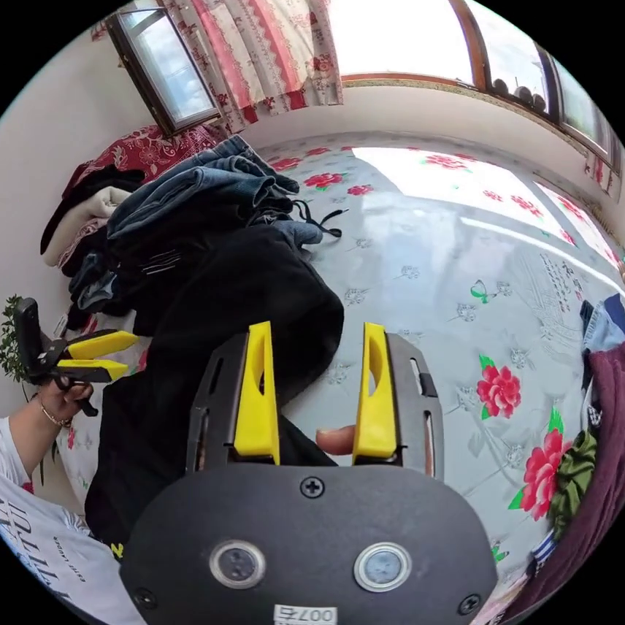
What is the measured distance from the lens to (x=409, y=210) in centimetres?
45.4

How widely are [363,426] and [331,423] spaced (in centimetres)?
20.2

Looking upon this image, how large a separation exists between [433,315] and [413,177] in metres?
0.560

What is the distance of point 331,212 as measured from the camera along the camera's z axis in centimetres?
50.9

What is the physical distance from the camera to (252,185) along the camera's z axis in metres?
0.245

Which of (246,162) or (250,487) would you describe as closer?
(250,487)

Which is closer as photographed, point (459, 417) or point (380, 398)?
point (380, 398)

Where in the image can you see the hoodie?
(245, 293)

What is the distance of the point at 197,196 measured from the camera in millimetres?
228

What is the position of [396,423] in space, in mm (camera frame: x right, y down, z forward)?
(30, 39, 62)

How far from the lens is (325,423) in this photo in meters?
0.237

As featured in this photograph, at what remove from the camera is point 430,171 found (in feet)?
1.907

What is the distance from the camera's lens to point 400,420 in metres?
0.063

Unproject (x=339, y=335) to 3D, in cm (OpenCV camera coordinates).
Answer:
(3.9, 3.2, 28.3)

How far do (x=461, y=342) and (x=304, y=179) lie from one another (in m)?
0.741

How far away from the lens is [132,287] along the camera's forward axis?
303 mm

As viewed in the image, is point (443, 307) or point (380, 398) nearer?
point (380, 398)

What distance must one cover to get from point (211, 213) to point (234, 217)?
3.6cm
